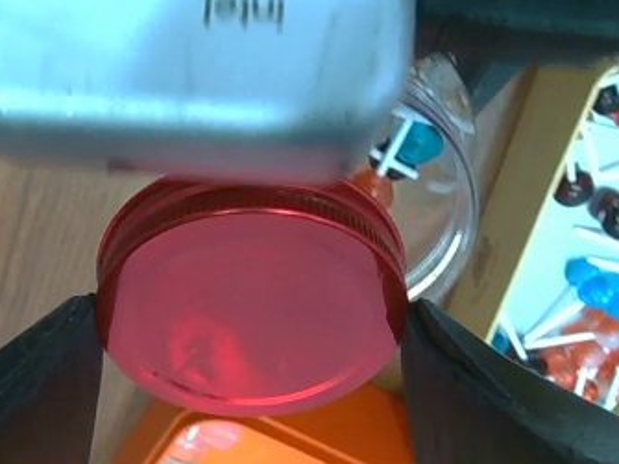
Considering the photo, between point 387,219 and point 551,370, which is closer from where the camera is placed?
point 387,219

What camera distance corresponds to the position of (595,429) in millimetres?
86

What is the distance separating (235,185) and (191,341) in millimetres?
35

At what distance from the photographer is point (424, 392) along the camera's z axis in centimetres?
13.1

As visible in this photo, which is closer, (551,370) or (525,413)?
(525,413)

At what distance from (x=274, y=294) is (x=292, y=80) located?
0.326 feet

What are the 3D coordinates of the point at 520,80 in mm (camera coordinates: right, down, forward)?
(78, -56, 275)

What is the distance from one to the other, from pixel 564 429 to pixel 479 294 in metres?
0.205

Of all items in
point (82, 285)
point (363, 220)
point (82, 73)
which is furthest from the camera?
point (82, 285)

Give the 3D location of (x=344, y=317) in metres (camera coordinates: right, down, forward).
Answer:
(0.007, 0.017, 0.148)

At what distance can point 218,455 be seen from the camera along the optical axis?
14.15 inches

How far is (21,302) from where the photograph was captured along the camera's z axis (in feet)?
1.059

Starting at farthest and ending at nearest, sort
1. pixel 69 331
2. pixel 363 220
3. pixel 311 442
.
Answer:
pixel 311 442 > pixel 363 220 > pixel 69 331

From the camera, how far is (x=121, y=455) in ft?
1.155

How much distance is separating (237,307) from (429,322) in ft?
0.125

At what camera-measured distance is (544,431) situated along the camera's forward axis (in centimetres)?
8.4

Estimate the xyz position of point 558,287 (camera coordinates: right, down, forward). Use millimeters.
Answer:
(106, 24, 317)

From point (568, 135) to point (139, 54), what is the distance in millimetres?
211

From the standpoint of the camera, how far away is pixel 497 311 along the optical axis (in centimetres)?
26.3

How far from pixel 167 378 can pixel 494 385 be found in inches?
3.06

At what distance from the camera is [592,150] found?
282 mm

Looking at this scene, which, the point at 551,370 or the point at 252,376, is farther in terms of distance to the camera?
the point at 551,370

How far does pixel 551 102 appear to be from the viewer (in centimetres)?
25.3
